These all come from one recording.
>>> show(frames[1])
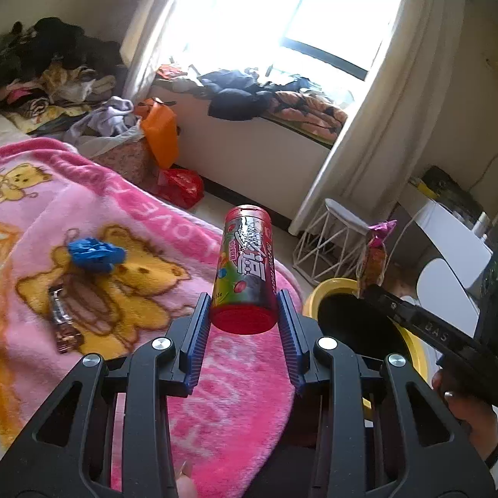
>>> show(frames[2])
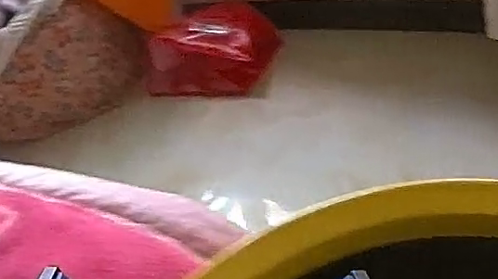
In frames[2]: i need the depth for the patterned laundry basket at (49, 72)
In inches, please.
57.6 inches
